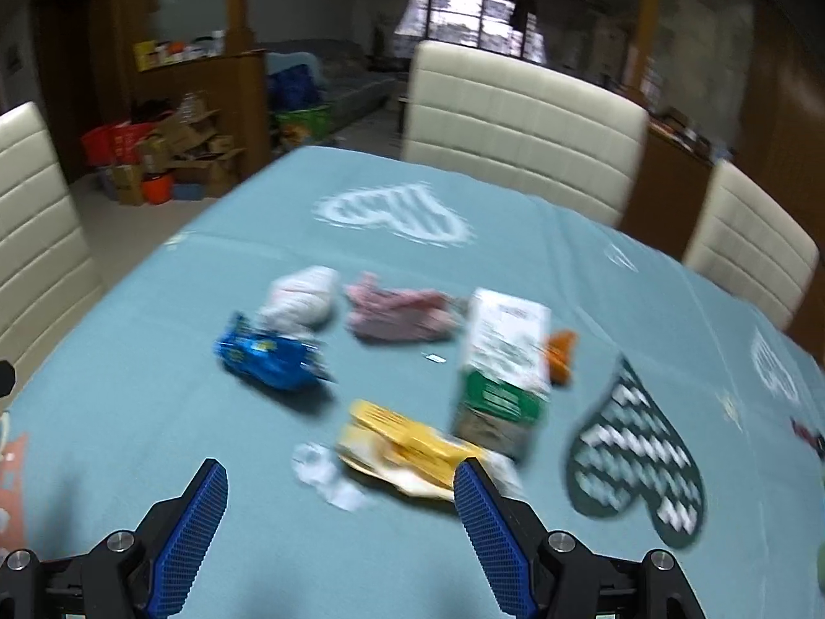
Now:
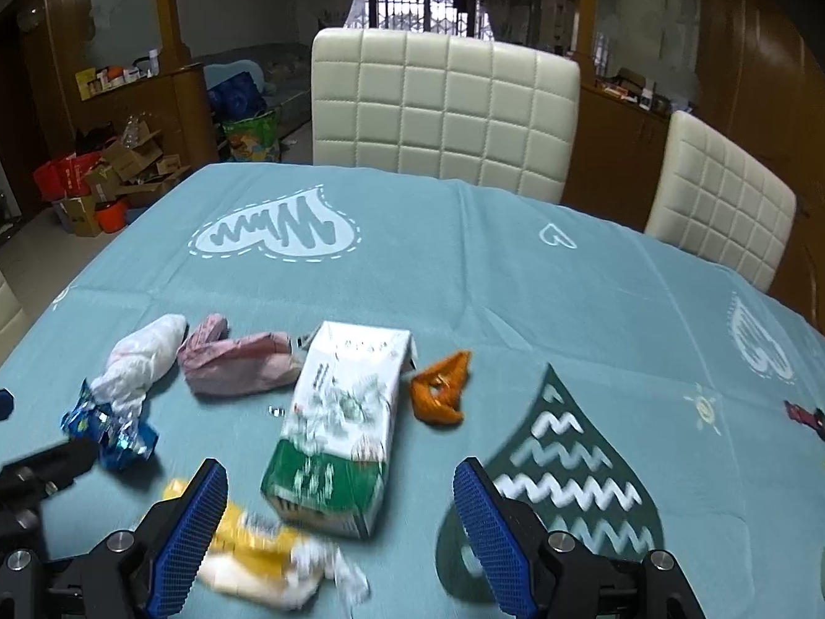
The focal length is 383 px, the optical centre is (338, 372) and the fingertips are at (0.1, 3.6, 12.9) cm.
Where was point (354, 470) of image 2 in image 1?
[528, 397]
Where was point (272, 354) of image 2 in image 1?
[433, 308]
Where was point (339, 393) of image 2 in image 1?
[501, 342]
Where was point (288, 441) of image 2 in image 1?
[476, 370]
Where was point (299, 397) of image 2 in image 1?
[474, 340]
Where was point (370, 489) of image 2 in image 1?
[540, 410]
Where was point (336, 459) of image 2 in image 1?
[514, 387]
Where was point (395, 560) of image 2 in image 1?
[537, 479]
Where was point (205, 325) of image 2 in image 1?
[366, 278]
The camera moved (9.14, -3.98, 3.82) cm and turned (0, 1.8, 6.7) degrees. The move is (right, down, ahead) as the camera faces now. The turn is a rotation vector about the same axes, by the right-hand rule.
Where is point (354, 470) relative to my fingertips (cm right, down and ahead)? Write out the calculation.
In image 1: (528, 397)
Lens distortion: too large to triangulate
Estimated depth ≈ 15.7 cm
Right of the camera = (x - centre x) * depth / focal length = (354 - 338) * 15.7 / 383 = 0.7 cm
Down from the camera = (y - centre y) * depth / focal length = (470 - 372) * 15.7 / 383 = 4.0 cm
Offset = (right, down, depth) - fingertips = (0.7, 4.0, 15.7) - (0.1, 3.6, 12.9) = (0.6, 0.4, 2.8) cm
Between the fingers? no
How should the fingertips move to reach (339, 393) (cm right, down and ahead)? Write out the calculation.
In image 1: (501, 342)
Lens distortion: too large to triangulate
Estimated depth ≈ 18.4 cm
Right of the camera = (x - centre x) * depth / focal length = (339 - 338) * 18.4 / 383 = 0.0 cm
Down from the camera = (y - centre y) * depth / focal length = (393 - 372) * 18.4 / 383 = 1.0 cm
Offset = (right, down, depth) - fingertips = (0.0, 1.0, 18.4) - (0.1, 3.6, 12.9) = (-0.1, -2.6, 5.5) cm
Between the fingers? no
